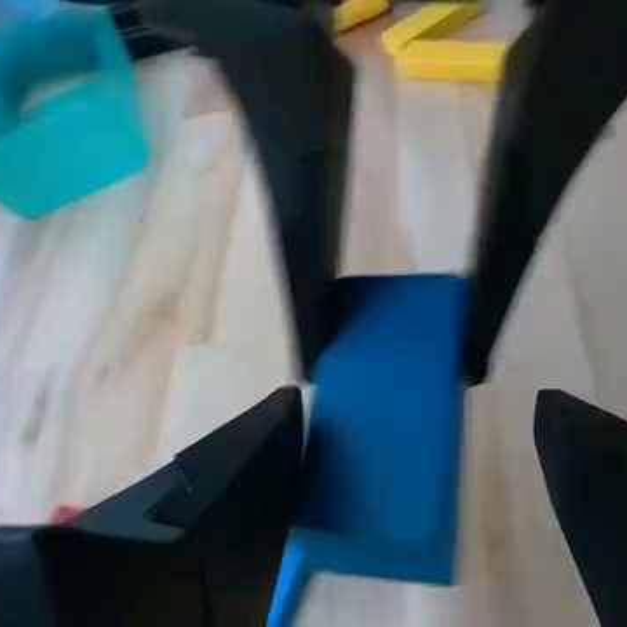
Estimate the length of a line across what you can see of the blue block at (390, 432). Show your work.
Physical span ≈ 6.3 cm
Edges: (365, 575), (419, 275)
Span in pixels = √((419 - 365)² + (575 - 275)²) = 305 px
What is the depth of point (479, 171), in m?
0.35
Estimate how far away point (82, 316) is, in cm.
35.6
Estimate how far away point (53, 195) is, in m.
0.42
